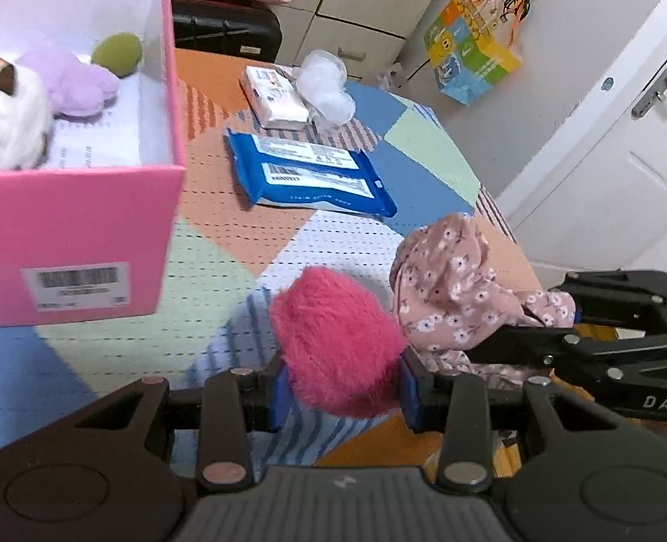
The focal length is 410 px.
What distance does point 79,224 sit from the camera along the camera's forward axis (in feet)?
0.430

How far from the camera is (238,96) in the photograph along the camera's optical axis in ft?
1.196

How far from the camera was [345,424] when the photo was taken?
0.220 metres

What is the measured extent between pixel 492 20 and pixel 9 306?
1.032 m

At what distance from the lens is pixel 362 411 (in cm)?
13.5

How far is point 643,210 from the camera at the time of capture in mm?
1072

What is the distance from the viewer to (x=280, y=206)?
0.989 feet

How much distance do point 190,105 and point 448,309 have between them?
0.283 meters

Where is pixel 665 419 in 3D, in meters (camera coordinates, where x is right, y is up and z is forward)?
(0.138, -0.064, 0.121)

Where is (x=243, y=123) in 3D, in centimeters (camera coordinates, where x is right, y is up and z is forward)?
(-8.0, 13.0, 34.2)

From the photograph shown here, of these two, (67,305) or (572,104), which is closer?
(67,305)

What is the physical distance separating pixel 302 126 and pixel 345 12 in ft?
3.034

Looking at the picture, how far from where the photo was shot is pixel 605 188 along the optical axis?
0.947m

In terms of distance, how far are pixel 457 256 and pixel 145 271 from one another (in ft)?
0.462

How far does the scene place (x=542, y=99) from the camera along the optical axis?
78.0 centimetres

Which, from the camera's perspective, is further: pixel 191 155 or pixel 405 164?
pixel 405 164

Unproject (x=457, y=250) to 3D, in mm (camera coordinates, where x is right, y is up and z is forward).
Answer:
(55, 9, 179)

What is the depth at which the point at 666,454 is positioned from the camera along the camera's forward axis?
0.165 ft

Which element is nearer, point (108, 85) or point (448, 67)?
point (108, 85)

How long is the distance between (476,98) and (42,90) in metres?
0.973

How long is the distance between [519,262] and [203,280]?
0.317 meters

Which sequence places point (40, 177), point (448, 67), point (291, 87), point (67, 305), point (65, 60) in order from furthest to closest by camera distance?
1. point (448, 67)
2. point (291, 87)
3. point (65, 60)
4. point (67, 305)
5. point (40, 177)

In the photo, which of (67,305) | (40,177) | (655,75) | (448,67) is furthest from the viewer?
(448,67)
